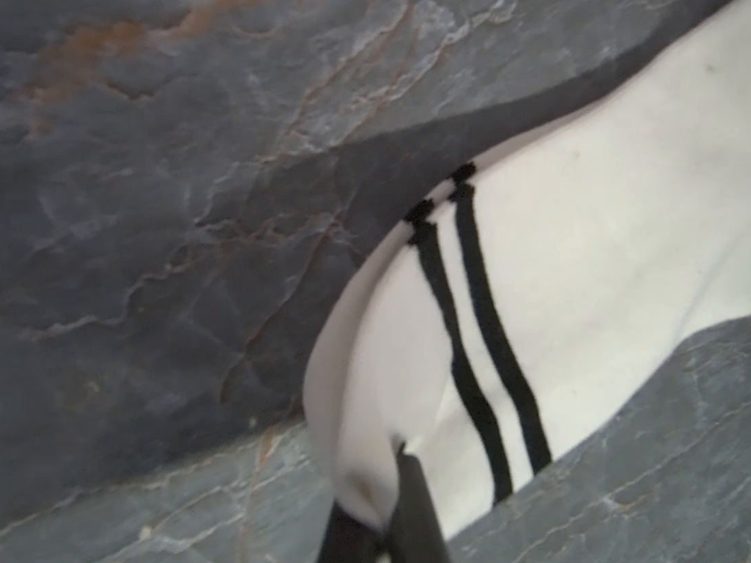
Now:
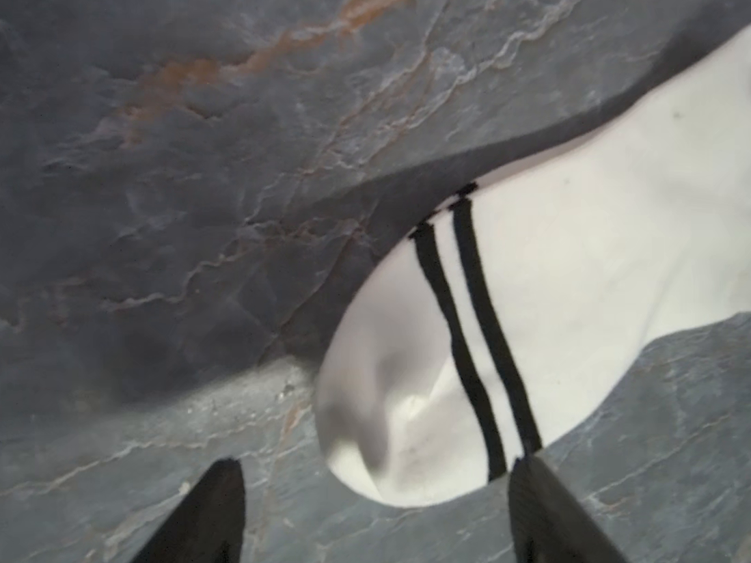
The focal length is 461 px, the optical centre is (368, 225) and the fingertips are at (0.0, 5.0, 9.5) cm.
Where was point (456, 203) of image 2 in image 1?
[456, 192]
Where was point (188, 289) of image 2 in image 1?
[130, 308]
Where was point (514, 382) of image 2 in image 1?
[524, 397]
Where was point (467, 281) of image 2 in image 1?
[468, 285]
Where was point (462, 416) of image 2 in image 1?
[467, 444]
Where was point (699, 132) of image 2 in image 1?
[740, 86]
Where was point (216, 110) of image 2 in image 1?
[146, 87]
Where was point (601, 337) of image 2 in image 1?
[625, 337]
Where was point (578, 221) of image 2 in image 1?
[593, 201]
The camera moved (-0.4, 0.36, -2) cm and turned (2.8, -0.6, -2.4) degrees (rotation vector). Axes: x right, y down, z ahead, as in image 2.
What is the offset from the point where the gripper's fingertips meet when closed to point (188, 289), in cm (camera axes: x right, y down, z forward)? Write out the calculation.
In image 1: (130, 308)
Lens distortion: small
With the camera's turn undone = (130, 308) rotated by (-2.8, 0.6, 2.4) degrees = (130, 321)
Disparity in x = 130 - 188 = -58 px
Pixels from centre = 130 - 368 = -238 px
Depth = (focal length * move right - pixels from centre * move ahead) / disparity = (461 * (-0.4) - (-238) * (-2)) / (-58) = (-184.4 - 476) / (-58) = -660.4 / (-58) = 11.4 cm
Right of the camera = (x - centre x) * depth / focal length = (188 - 368) * 11.4 / 461 = -4.5 cm
Down from the camera = (y - centre y) * depth / focal length = (289 - 225) * 11.4 / 461 = 1.6 cm
Offset = (right, down, depth) - fingertips = (-4.5, 1.6, 11.4) - (0.0, 5.0, 9.5) = (-4.5, -3.4, 1.9) cm
If I closed now, would that point be between the fingertips? no
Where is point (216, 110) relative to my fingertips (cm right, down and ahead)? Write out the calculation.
In image 1: (146, 87)
Lens distortion: small
With the camera's turn undone = (146, 87) rotated by (-2.8, 0.6, 2.4) degrees = (160, 103)
Disparity in x = 160 - 216 = -56 px
Pixels from centre = 160 - 368 = -208 px
Depth = (focal length * move right - pixels from centre * move ahead) / disparity = (461 * (-0.4) - (-208) * (-2)) / (-56) = (-184.4 - 416) / (-56) = -600.4 / (-56) = 10.7 cm
Right of the camera: about -3.5 cm
Down from the camera: about -2.5 cm
Offset = (right, down, depth) - fingertips = (-3.5, -2.5, 10.7) - (0.0, 5.0, 9.5) = (-3.5, -7.5, 1.2) cm
If I closed now, would that point be between the fingertips? no
